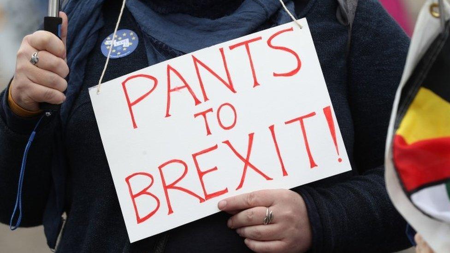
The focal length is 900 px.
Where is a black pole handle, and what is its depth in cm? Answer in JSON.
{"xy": [56, 31], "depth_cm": 114.1}
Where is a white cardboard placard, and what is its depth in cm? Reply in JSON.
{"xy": [233, 127], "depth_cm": 117.9}
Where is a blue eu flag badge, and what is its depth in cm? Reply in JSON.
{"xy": [120, 44], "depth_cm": 125.4}
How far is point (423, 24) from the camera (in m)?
0.917
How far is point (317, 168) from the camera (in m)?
1.179
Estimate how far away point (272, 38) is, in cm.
119.5
